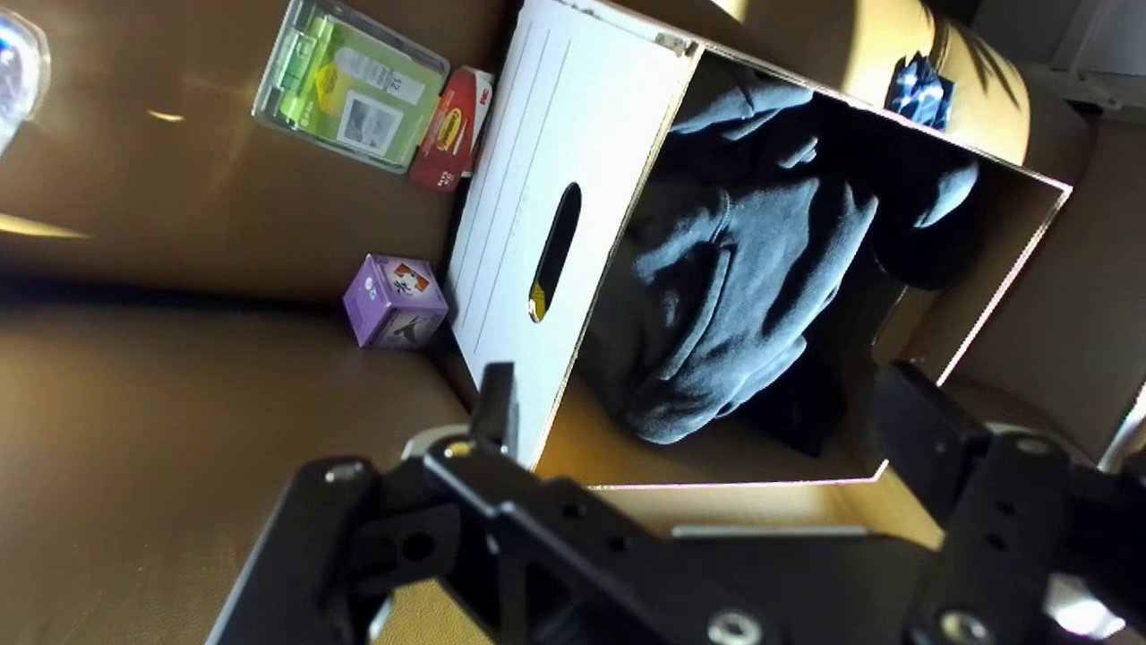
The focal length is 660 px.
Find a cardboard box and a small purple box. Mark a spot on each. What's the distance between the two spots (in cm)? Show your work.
Cardboard box: pixel (594, 52), depth ≈ 39.6 cm
Small purple box: pixel (396, 303), depth ≈ 56.1 cm
Gap in the image plane ≈ 22.0 cm
Depth gap = 56.1 - 39.6 = 16.5 cm
Straight-line distance = √(gap in the image plane² + depth gap²) = √(22.0² + 16.5²) = 27.5 cm
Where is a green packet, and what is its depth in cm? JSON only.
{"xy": [352, 83], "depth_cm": 47.5}
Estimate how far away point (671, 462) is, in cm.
55.5
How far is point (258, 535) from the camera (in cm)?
38.5
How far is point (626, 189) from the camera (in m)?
0.354
